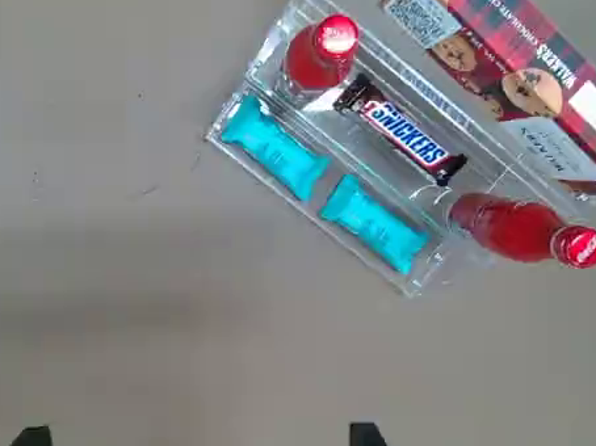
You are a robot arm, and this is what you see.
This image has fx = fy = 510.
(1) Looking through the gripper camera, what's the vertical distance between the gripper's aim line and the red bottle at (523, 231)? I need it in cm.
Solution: 4.0 cm up
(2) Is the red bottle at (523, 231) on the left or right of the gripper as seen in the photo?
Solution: right
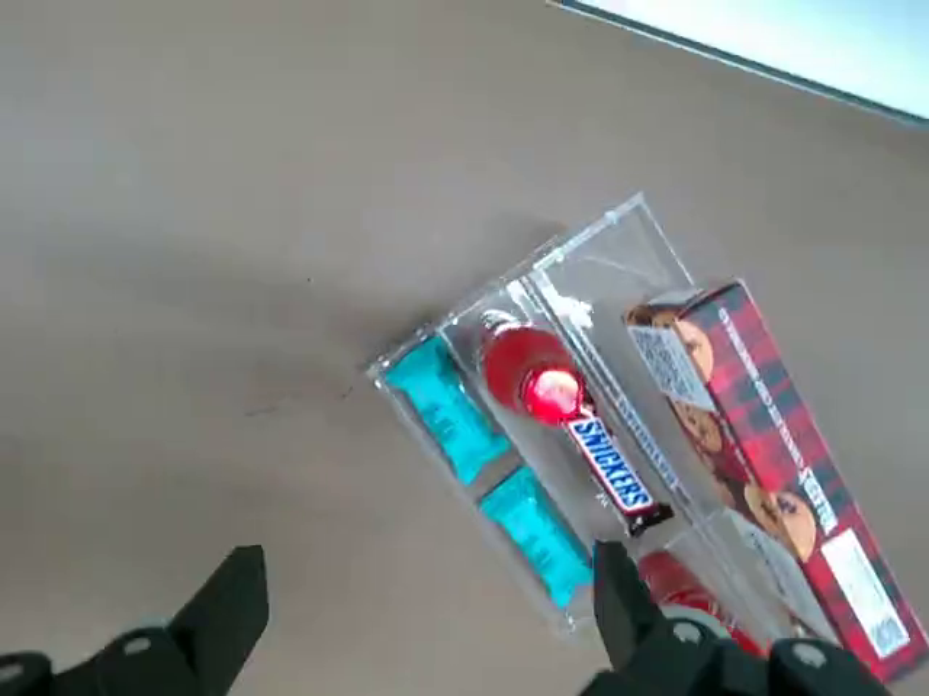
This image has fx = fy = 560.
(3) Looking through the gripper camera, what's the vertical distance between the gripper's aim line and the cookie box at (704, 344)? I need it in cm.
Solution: 4.3 cm up
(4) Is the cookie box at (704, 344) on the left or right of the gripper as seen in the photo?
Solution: right
